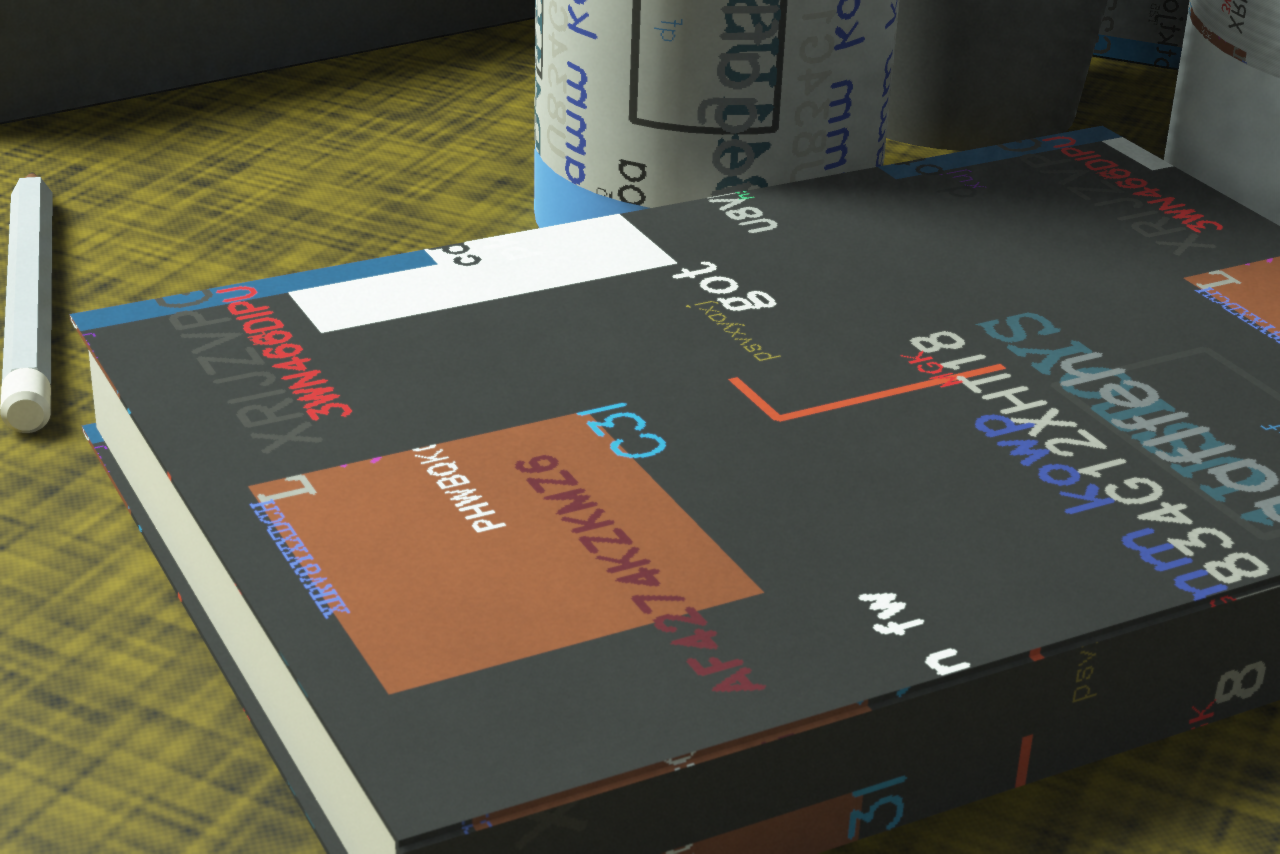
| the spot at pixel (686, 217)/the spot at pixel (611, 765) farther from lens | the spot at pixel (686, 217) |
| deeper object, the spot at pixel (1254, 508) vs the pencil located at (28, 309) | the pencil located at (28, 309) |
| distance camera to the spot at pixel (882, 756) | 26.4 cm |
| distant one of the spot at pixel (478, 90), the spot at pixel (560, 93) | the spot at pixel (478, 90) |
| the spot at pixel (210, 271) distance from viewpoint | 40.0 cm |
